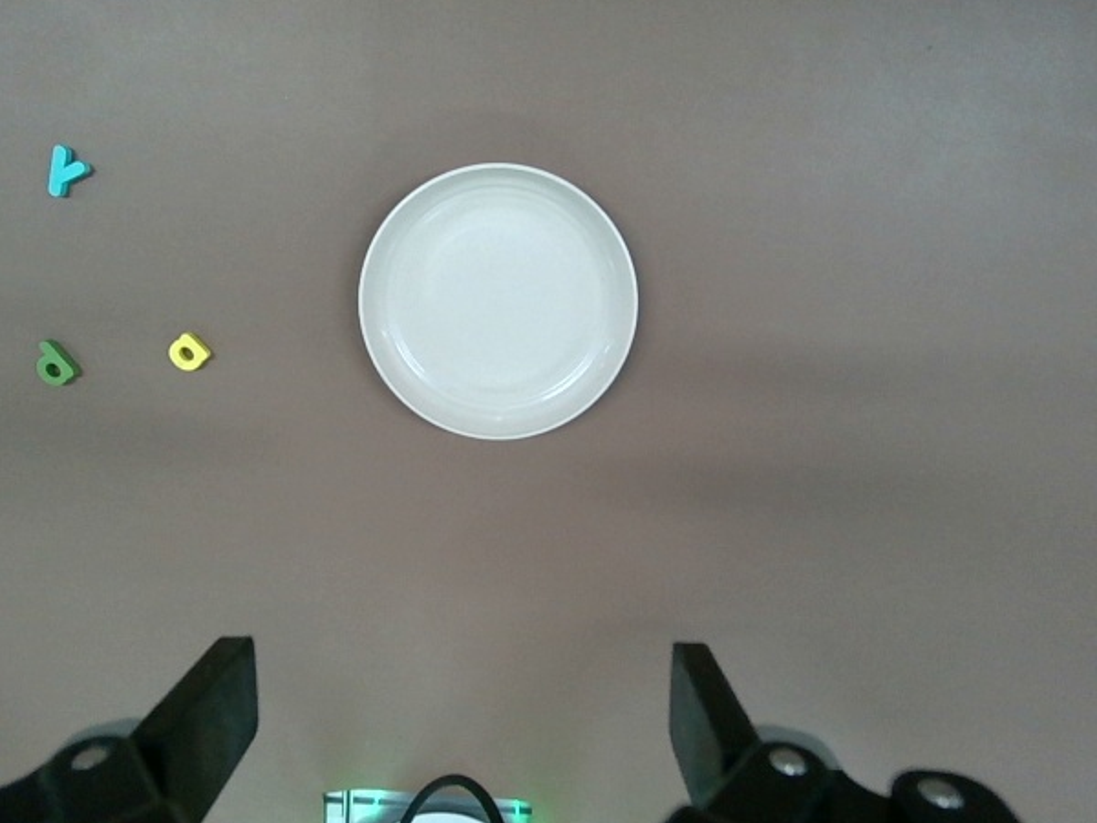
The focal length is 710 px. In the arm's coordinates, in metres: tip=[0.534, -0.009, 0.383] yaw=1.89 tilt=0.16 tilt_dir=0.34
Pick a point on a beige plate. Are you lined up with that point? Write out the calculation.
Beige plate: at (498, 302)
Spot straight below the gripper: (493, 339)
Gap right in the image ≈ 0.004 m
Gap up in the image ≈ 0.028 m
Image right, in the arm's axes = (cos(yaw), sin(yaw)) = (cos(1.89), sin(1.89)) = (-0.314, 0.949)
Image up, in the arm's axes = (-sin(yaw), cos(yaw)) = (-0.949, -0.314)
Move = gap right * image right + gap up * image up = 0.004 * (-0.314, 0.949) + 0.028 * (-0.949, -0.314) = (-0.028, -0.005) m
New position = tip + move = (0.534, -0.009) + (-0.028, -0.005) = (0.506, -0.014) m
Length of the move = sqrt((-0.028)^2 + (-0.005)^2) = 0.028 m
Lined up (within 0.02 m)? 0.028 >= 0.02, so no
